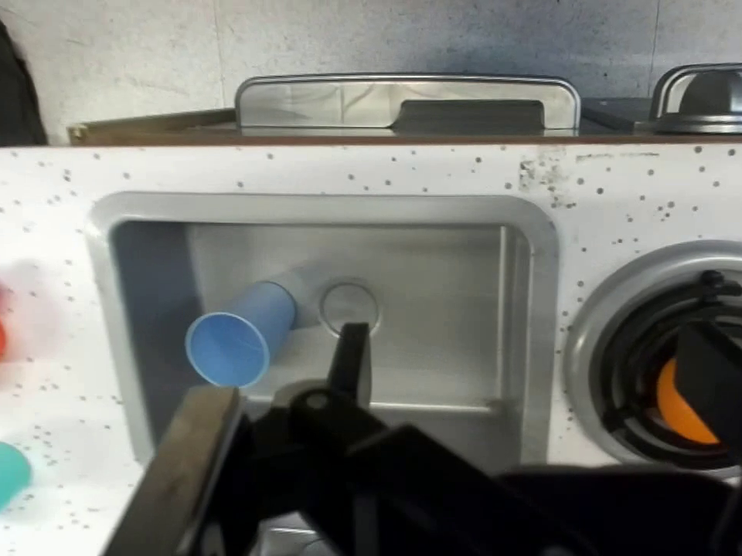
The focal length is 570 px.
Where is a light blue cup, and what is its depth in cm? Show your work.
Location: (236, 337)
Edge pixels: (195, 369), (294, 307)
Size in the image = sqrt((294 - 195)^2 + (369 - 307)^2) = 117 px
Physical size: about 7.0 cm
Depth = focal length * physical size / size in the image = 570 * 7.0 / 117 = 34.1 cm
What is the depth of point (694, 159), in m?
0.26
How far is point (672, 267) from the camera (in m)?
0.27
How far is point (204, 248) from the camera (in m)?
0.38
